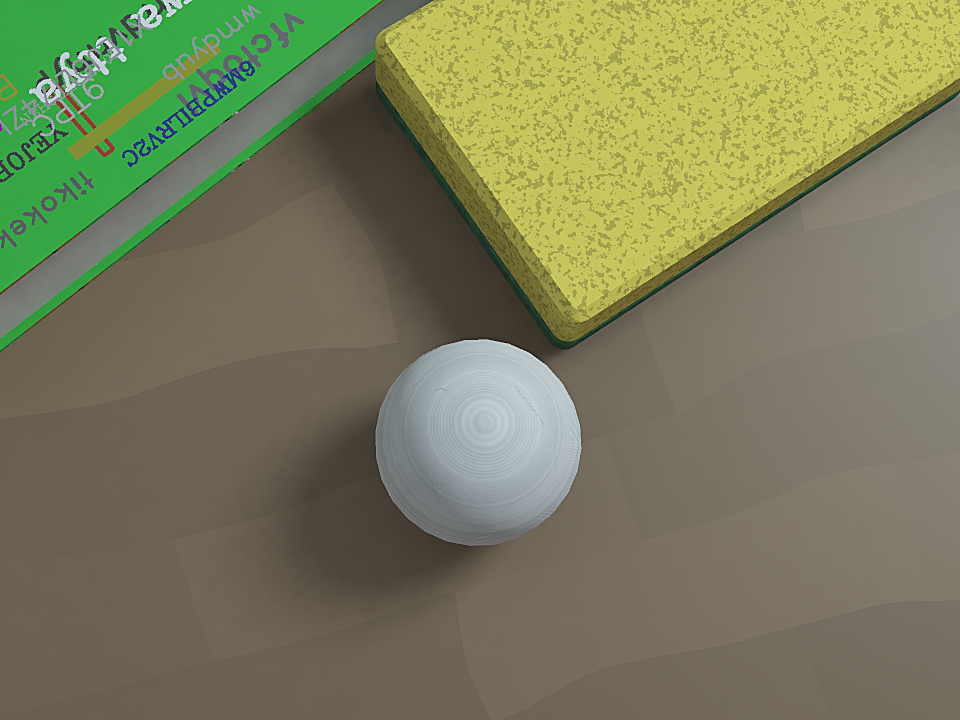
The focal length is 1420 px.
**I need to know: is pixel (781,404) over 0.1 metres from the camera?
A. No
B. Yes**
B

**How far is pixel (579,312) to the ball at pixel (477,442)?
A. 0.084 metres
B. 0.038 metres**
B

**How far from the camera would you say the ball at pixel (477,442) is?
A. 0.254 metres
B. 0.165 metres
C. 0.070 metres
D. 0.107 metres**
A

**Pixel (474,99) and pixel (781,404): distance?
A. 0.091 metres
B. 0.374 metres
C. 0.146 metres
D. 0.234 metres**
A

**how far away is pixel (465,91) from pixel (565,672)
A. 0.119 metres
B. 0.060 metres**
A

